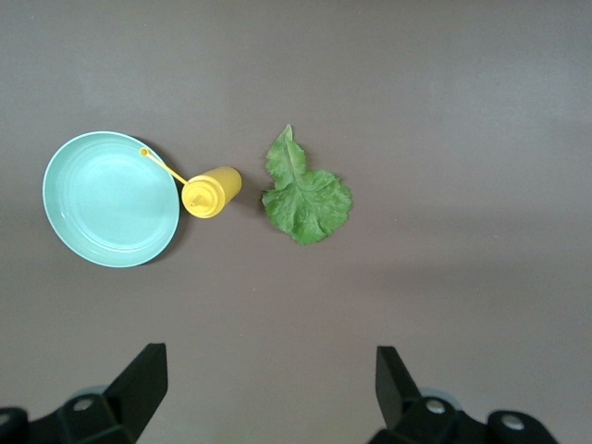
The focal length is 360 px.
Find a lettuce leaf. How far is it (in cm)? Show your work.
Location: (305, 199)
Endpoints: (266, 159), (333, 231)
Span in pixels = √((333 - 266)² + (231 - 159)²) = 98 px
True span ≈ 14.4 cm
Distance = focal length · true span / span in pixels = 360 · 14.4 / 98 = 52.9 cm
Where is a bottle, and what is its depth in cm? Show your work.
Location: (210, 191)
Endpoints: (198, 217), (201, 174)
Span in pixels = √((201 - 198)² + (217 - 174)²) = 43 px
True span ≈ 4.8 cm
Distance = focal length · true span / span in pixels = 360 · 4.8 / 43 = 40.2 cm
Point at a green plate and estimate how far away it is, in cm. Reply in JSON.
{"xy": [110, 199], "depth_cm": 53.1}
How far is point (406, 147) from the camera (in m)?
0.512
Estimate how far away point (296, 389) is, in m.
0.603
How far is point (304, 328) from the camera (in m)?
0.578
